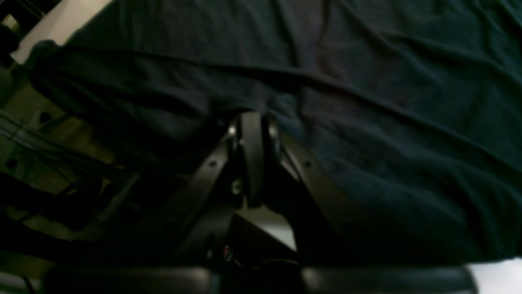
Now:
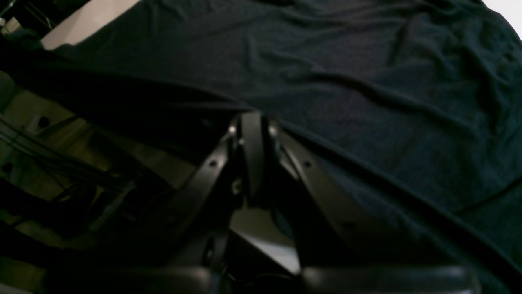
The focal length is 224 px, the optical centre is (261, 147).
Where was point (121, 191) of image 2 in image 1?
[126, 182]
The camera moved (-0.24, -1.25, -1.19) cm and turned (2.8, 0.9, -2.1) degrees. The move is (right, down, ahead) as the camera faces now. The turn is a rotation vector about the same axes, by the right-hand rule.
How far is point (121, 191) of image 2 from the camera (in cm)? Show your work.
Match in image 1: (126, 182)
Lens distortion: small
With the camera's turn undone = (126, 182) rotated by (-2.8, -0.9, 2.1) degrees = (119, 189)
Shift in x = 119 - 121 = -2 px, too small to triangulate
Estimated depth ≈ 102.0 cm
